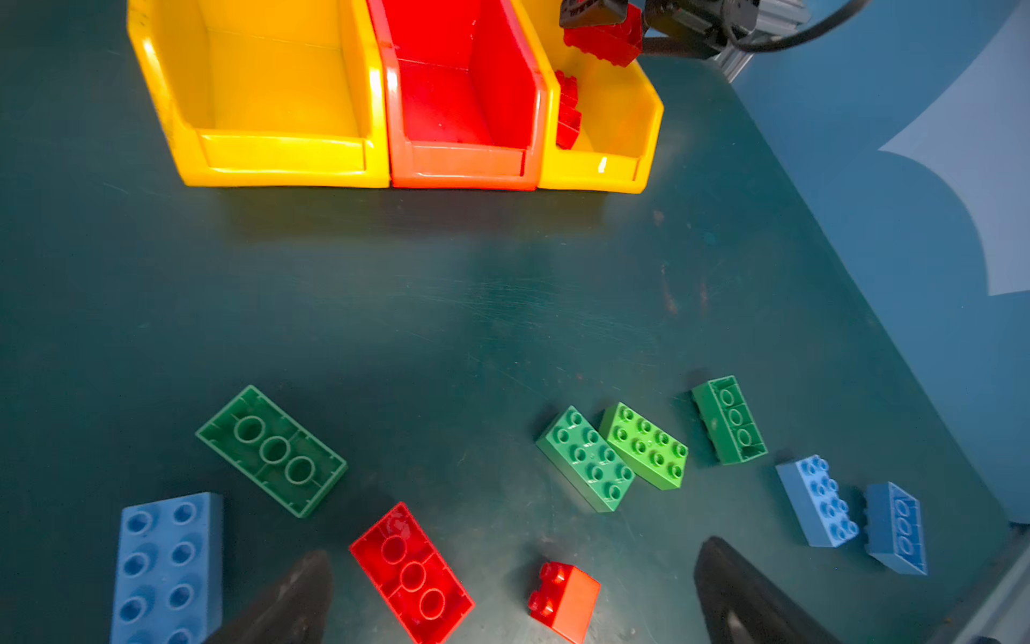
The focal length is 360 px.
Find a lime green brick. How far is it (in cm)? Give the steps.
Location: (649, 450)
Edge pixels: (602, 420), (682, 474)
Size in pixels = √((682 − 602)² + (474 − 420)²) = 97 px
True size ≈ 6.8 cm
Depth = focal length × true size / size in pixels = 360 × 6.8 / 97 = 25.2 cm
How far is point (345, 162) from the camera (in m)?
0.23
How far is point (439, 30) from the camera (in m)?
0.32
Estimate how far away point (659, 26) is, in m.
0.22
